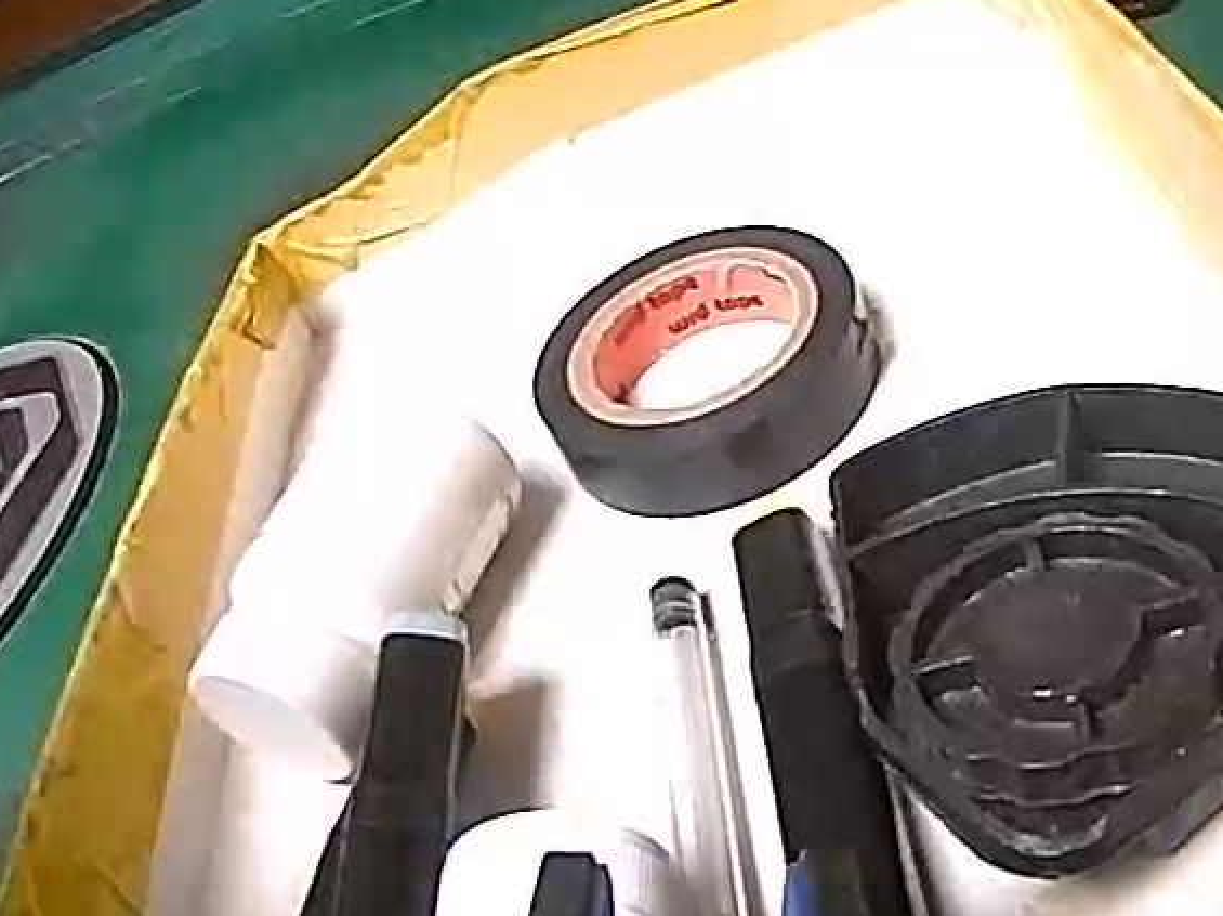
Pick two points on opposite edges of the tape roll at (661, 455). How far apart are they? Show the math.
Real span ≈ 5.8 cm
Edges: (548, 426), (866, 320)
Span in the image = √((866 − 548)² + (426 − 320)²) = 335 px
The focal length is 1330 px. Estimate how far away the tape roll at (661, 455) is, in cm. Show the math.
Distance = focal length × real span ÷ span in the image = 1330 × 5.8 ÷ 335 = 23.0 cm
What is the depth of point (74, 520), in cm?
30.8
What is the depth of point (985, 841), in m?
0.141
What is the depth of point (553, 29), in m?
0.407
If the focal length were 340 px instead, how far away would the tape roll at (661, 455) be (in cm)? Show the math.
Distance = focal length × real span ÷ span in the image = 340 × 5.8 ÷ 335 = 5.9 cm
